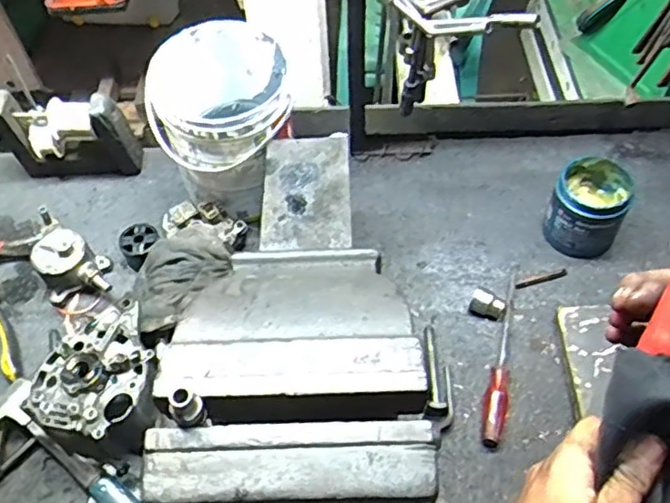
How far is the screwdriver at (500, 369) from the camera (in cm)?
73.9
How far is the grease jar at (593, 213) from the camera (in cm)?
81.3
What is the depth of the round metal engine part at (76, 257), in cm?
81.9
